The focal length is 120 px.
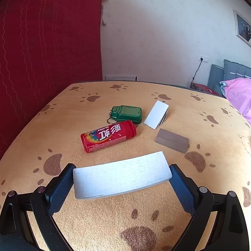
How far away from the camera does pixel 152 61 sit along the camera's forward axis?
1.322 meters

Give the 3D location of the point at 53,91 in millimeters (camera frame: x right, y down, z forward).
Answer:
(-280, -136, 392)

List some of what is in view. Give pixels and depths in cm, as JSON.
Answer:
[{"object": "paw-print cloth", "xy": [102, 222], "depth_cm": 10.2}, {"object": "red can", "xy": [108, 135], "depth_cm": 18.2}, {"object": "white slab", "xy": [121, 174], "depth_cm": 9.7}]

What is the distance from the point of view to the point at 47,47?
305mm

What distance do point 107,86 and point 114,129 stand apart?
27.6cm

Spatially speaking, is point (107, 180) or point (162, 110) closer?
point (107, 180)

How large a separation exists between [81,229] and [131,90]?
38.8cm

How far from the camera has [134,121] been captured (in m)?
0.240

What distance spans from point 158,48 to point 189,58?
0.445 metres

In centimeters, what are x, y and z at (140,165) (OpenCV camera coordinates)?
(1.4, 3.6, 10.3)

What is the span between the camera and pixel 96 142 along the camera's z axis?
0.174 m

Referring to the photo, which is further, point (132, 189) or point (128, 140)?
point (128, 140)

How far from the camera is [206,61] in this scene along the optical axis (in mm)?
1216

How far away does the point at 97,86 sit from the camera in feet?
1.393

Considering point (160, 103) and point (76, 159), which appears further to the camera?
point (160, 103)

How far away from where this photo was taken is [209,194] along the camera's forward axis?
0.187 ft

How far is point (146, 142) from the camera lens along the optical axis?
20.6 centimetres

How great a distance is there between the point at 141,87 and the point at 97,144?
30.4 centimetres
